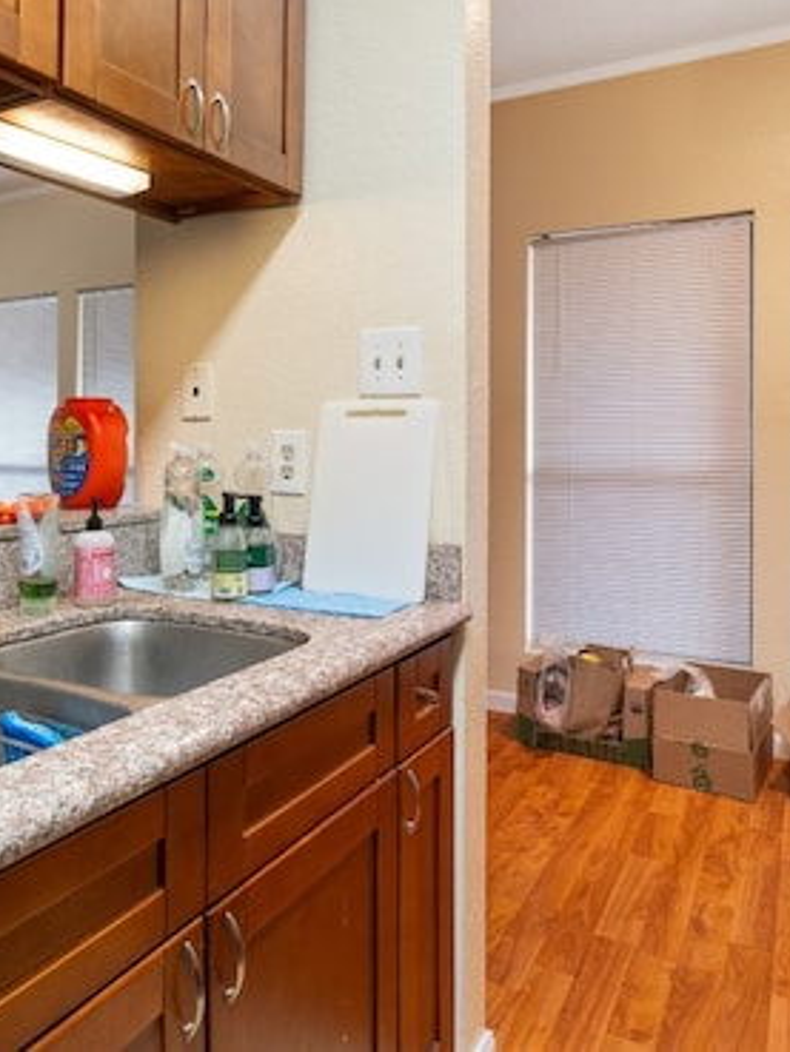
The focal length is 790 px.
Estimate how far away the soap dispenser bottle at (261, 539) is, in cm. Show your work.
Endpoints: (259, 495), (259, 594)
Real size ≈ 19.5 cm
Apparent size = 594 - 495 = 99 px
Depth = focal length * real size / apparent size = 790 * 19.5 / 99 = 155.6 cm
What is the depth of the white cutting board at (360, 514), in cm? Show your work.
Endpoints: (378, 398), (363, 597)
Real size ≈ 38.9 cm
Apparent size = sqrt((378 - 363)^2 + (597 - 398)^2) = 200 px
Depth = focal length * real size / apparent size = 790 * 38.9 / 200 = 153.7 cm
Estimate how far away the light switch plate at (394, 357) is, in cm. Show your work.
Endpoints: (390, 326), (390, 397)
Real size ≈ 13.8 cm
Apparent size = 397 - 326 = 71 px
Depth = focal length * real size / apparent size = 790 * 13.8 / 71 = 153.5 cm
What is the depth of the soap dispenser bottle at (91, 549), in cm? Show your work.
Endpoints: (93, 505), (95, 604)
Real size ≈ 18.2 cm
Apparent size = sqrt((95 - 93)^2 + (604 - 505)^2) = 99 px
Depth = focal length * real size / apparent size = 790 * 18.2 / 99 = 145.2 cm
